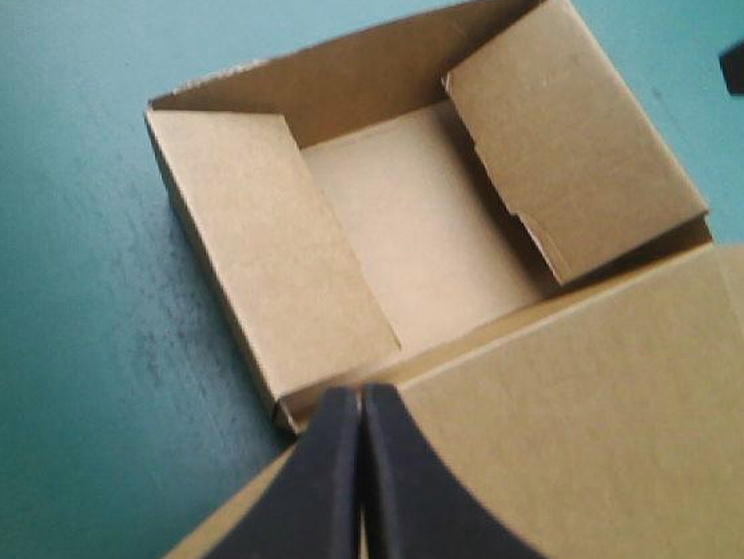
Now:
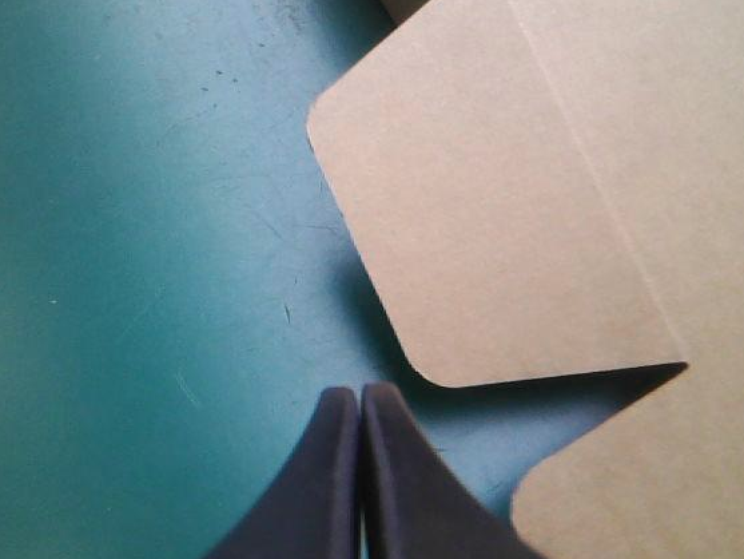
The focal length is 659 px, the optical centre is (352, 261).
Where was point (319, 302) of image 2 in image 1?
out of view
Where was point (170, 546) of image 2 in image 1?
out of view
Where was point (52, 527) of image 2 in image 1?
out of view
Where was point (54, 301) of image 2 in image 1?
out of view
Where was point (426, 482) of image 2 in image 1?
on the gripper
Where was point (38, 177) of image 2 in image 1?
out of view
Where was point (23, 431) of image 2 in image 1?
out of view
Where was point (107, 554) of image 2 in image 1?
out of view
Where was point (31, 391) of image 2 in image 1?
out of view
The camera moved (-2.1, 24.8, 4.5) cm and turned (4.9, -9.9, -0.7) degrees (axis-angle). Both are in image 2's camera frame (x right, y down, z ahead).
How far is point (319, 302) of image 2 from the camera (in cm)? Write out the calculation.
In image 1: out of view, so can't triangulate
Depth ≈ 30.9 cm
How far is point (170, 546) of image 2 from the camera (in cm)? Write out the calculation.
In image 1: out of view, so can't triangulate
Depth ≈ 26.4 cm
